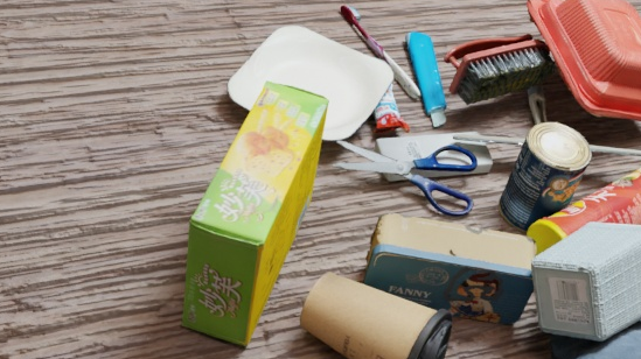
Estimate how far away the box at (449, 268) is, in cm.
108.4
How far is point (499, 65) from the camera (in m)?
1.282
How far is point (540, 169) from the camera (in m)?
1.159
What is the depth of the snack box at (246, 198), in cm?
103.1
